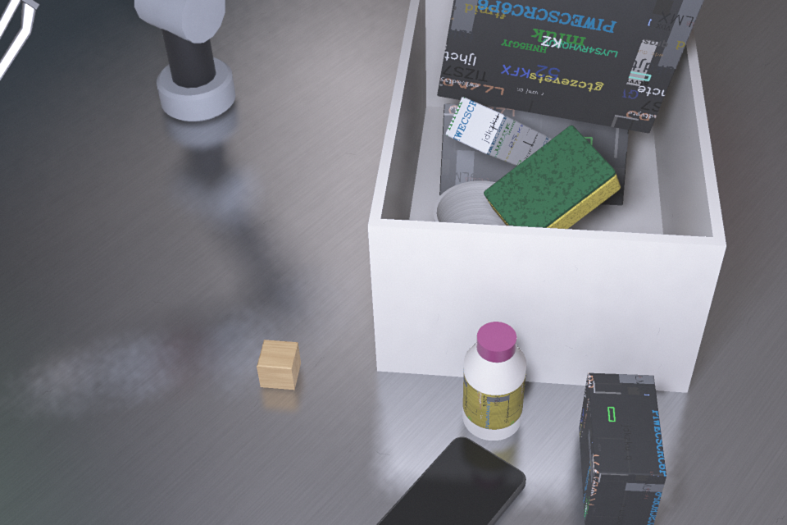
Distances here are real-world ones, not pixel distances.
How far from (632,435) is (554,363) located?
0.404 ft

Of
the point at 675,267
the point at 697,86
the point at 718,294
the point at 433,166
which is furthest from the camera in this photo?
the point at 433,166

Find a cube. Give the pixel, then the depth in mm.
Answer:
(279, 364), 885 mm

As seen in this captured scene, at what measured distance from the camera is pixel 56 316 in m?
0.971

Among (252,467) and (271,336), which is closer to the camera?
(252,467)

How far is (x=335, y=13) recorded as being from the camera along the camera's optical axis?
4.315ft

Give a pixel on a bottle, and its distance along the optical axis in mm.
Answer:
(493, 383), 811 mm

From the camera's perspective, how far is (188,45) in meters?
1.117

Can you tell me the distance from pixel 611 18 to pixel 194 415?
471 mm

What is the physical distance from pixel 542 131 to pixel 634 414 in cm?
33.1

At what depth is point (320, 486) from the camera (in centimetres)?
83.5

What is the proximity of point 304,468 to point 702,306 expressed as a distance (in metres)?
0.334

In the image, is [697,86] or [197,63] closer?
[697,86]

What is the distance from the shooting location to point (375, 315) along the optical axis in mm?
865

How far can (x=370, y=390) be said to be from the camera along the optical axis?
90.1 centimetres

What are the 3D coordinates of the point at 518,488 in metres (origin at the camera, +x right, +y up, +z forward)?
(0.096, -0.173, 0.820)

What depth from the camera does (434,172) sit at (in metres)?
1.093

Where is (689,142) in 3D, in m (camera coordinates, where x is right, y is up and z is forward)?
(0.249, 0.101, 0.900)

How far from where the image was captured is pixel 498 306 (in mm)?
841
